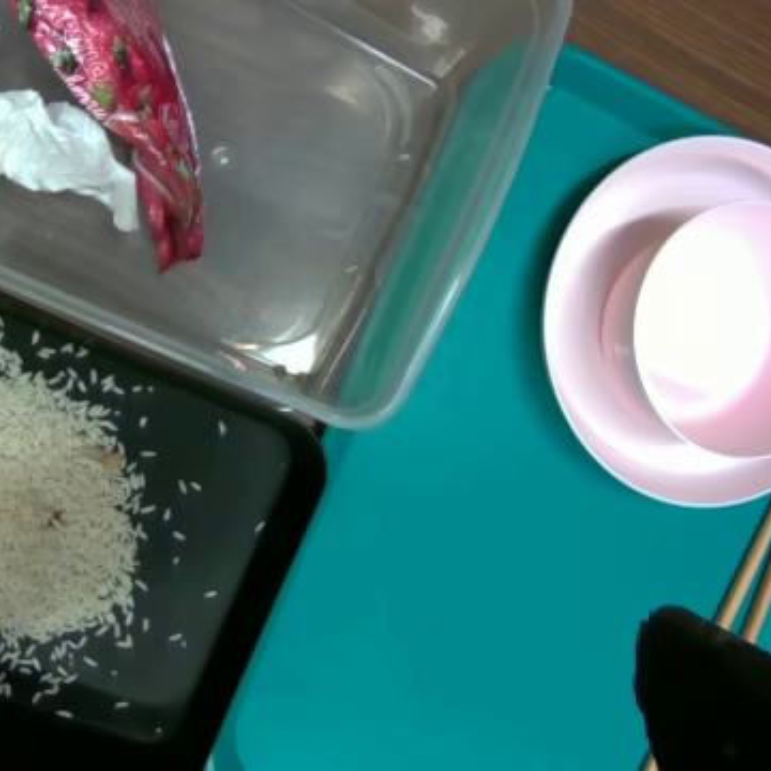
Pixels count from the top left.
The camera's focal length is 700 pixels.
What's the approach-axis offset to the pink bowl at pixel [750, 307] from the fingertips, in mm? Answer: 274 mm.
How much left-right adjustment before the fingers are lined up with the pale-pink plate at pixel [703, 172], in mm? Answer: Right by 201 mm.
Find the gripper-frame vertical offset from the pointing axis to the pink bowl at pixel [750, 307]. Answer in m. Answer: Down by 0.050 m.
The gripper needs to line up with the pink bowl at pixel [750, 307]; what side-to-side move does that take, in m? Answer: Right by 0.232 m.
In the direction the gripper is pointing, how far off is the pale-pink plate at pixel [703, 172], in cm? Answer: 29.2 cm.
